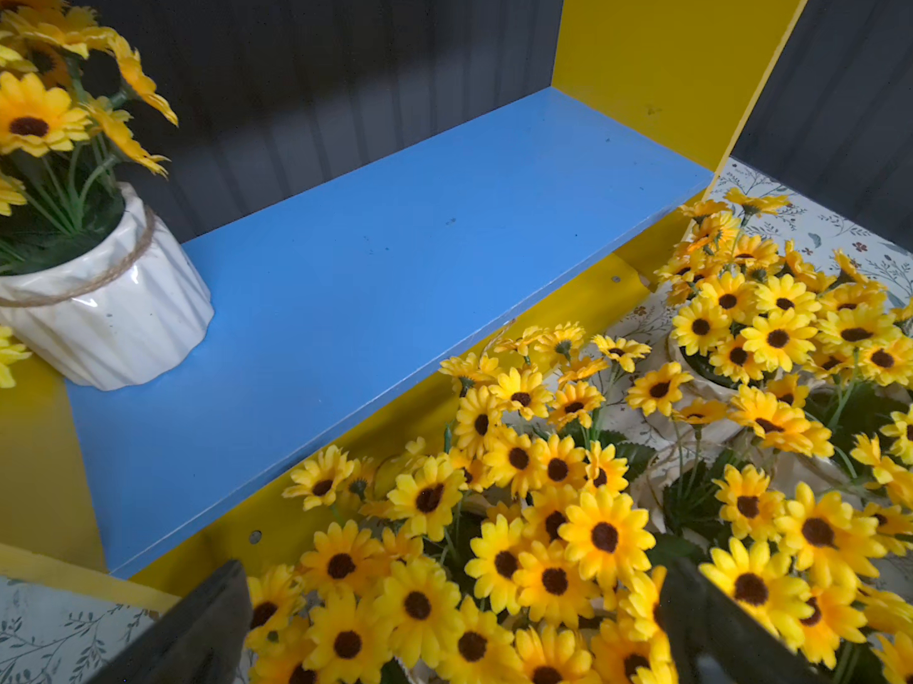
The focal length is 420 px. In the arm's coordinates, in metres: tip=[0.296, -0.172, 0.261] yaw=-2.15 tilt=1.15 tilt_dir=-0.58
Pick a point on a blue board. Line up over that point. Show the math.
Blue board: at (363, 280)
Going straight down, the gripper lands at: (456, 633)
Offset right in the picture ≈ -0.065 m
Offset up in the picture ≈ 0.199 m
Picture right, in the arm's axes = (cos(yaw), sin(yaw)) = (cos(-2.15), sin(-2.15)) = (-0.547, -0.837)
Picture up, in the arm's axes = (-sin(yaw), cos(yaw)) = (0.837, -0.547)
Move = offset right * picture right + offset up * picture up = -0.065 * (-0.547, -0.837) + 0.199 * (0.837, -0.547) = (0.202, -0.054) m
New position = tip + move = (0.296, -0.172) + (0.202, -0.054) = (0.498, -0.226) m
Distance to move = sqrt(0.202^2 + (-0.054)^2) = 0.209 m
Lined up already (within 0.02 m)? 0.209 >= 0.02, so no
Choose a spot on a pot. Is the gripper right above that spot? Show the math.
Pot: at (112, 314)
Going straight down, the gripper lands at: (456, 633)
Offset right in the picture ≈ -0.174 m
Offset up in the picture ≈ 0.125 m
Picture right, in the arm's axes = (cos(yaw), sin(yaw)) = (cos(-2.15), sin(-2.15)) = (-0.547, -0.837)
Picture up, in the arm's axes = (-sin(yaw), cos(yaw)) = (0.837, -0.547)
Move = offset right * picture right + offset up * picture up = -0.174 * (-0.547, -0.837) + 0.125 * (0.837, -0.547) = (0.200, 0.077) m
New position = tip + move = (0.296, -0.172) + (0.200, 0.077) = (0.496, -0.095) m
Distance to move = sqrt(0.200^2 + 0.077^2) = 0.214 m
Lined up (within 0.02 m)? 0.214 >= 0.02, so no
